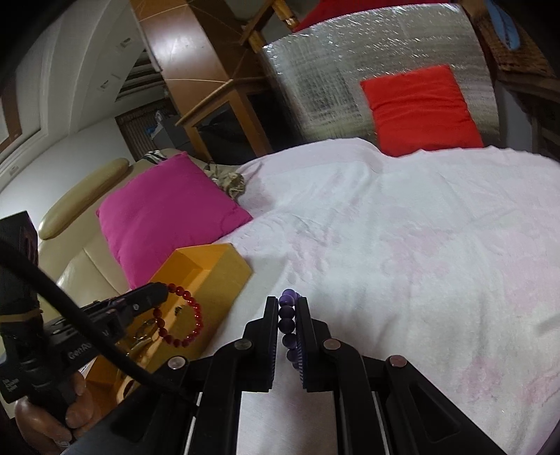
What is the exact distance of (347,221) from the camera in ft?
1.14

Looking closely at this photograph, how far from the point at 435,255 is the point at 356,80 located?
33.86 inches

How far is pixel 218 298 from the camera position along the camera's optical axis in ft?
0.91

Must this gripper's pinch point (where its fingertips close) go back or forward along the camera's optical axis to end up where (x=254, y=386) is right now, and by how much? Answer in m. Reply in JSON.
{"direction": "back", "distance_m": 0.063}

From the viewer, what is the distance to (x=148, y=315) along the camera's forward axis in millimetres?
354

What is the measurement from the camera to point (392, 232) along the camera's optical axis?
27.2 centimetres

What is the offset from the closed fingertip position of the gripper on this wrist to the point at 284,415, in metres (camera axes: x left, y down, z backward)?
(0.000, 0.114, -0.019)

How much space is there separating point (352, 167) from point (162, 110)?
15.903 feet

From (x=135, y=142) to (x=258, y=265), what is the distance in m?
4.84

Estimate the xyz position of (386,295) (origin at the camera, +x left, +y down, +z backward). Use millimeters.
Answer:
(-110, 53, -207)

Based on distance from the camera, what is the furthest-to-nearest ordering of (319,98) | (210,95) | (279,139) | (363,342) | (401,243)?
(279,139), (319,98), (210,95), (401,243), (363,342)

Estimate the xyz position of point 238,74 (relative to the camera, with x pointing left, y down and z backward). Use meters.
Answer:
(0.203, -0.781, -0.728)

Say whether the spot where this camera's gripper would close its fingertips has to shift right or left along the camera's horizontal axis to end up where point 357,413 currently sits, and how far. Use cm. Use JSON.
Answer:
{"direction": "right", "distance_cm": 1.9}

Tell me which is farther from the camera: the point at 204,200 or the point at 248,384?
the point at 204,200

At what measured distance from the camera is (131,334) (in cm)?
32.0

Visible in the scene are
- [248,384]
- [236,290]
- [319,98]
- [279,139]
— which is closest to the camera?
[248,384]

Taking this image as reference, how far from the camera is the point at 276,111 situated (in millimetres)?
905

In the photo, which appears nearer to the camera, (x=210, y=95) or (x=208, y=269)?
(x=208, y=269)

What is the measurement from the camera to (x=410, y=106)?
53.7cm

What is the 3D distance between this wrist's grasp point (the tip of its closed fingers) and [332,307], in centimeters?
12.1

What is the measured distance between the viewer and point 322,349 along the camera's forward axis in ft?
0.25

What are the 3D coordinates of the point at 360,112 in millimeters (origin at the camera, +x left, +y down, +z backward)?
(-340, -592, -772)

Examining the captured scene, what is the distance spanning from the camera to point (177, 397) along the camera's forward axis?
52 millimetres

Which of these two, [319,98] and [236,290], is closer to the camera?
[236,290]

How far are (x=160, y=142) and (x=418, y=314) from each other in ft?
16.36

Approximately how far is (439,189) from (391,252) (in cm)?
19.3

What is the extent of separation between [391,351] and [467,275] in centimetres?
11.9
